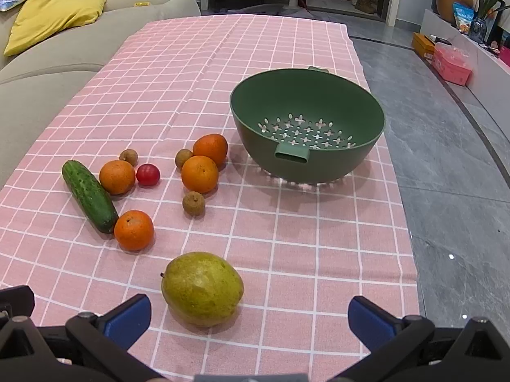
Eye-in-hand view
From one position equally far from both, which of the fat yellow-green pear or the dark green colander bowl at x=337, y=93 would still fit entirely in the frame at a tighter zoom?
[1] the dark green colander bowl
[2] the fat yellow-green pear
2
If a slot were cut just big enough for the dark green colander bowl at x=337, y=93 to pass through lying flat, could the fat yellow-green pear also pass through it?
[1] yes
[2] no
1
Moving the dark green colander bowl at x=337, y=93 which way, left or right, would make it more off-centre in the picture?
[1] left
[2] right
2
